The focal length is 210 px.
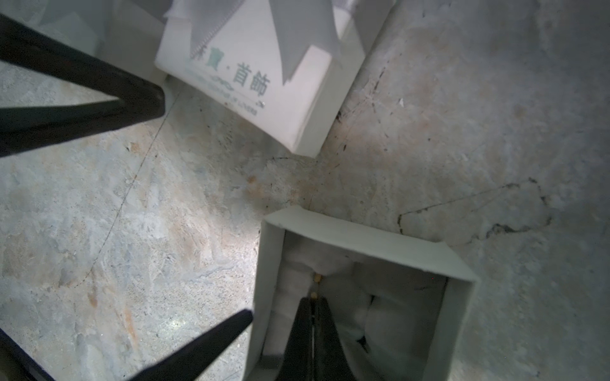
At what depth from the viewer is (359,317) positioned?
0.308 ft

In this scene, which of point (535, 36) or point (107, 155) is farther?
point (107, 155)

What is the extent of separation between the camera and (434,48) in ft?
0.302

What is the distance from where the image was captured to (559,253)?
0.277ft

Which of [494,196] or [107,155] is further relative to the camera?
[107,155]

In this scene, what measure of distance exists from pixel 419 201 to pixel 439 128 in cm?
3.1

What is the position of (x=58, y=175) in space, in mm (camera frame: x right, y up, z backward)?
(-202, 9, -172)

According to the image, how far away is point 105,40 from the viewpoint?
95 mm

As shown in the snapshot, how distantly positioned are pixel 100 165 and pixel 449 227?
226 millimetres

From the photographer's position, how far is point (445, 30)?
0.090 metres

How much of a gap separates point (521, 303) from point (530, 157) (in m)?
0.056

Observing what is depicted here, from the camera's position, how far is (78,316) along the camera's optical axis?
0.175m

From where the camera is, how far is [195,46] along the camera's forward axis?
8.1cm

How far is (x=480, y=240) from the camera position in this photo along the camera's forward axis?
9.2 centimetres

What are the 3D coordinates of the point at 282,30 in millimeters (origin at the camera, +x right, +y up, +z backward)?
(-9, 48, -70)

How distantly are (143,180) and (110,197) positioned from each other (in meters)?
0.036

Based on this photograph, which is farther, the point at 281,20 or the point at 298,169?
the point at 298,169

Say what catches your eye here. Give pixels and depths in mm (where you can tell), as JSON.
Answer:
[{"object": "tiny yellowish glint", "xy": [315, 280], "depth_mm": 99}, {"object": "open box", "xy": [363, 235]}, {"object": "white cushion", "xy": [396, 296]}, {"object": "lid", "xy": [290, 109], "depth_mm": 72}]
